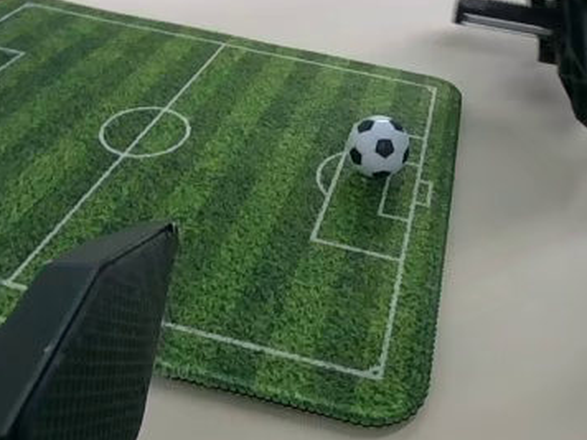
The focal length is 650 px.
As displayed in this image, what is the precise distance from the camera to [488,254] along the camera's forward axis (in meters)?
0.212

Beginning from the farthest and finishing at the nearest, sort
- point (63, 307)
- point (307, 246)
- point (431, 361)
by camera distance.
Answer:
point (307, 246) > point (431, 361) > point (63, 307)

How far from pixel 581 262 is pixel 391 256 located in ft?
0.215

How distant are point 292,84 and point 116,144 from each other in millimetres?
85

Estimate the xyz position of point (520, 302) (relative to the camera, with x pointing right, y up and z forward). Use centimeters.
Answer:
(7.0, -2.5, 19.5)

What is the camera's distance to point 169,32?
0.324 m

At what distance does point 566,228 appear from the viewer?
0.226 metres

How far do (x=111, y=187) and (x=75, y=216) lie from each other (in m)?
0.018

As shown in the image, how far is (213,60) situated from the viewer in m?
0.303

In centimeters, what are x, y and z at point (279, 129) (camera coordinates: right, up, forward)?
(-0.5, 3.6, 25.9)

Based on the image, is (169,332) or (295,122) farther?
(295,122)

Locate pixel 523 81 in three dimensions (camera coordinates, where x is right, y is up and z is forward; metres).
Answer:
(0.115, 0.069, 0.314)

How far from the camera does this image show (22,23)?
1.040ft

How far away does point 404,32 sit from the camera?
0.349 meters

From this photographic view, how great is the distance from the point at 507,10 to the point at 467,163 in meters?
0.094

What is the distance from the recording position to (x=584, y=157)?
0.864ft

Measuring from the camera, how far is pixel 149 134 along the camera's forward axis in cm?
25.1

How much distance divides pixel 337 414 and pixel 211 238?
0.238 feet

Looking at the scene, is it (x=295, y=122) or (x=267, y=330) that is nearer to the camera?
(x=267, y=330)

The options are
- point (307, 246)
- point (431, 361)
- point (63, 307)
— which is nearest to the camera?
point (63, 307)

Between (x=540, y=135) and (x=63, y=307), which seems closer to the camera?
(x=63, y=307)

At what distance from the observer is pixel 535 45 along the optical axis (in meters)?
0.349
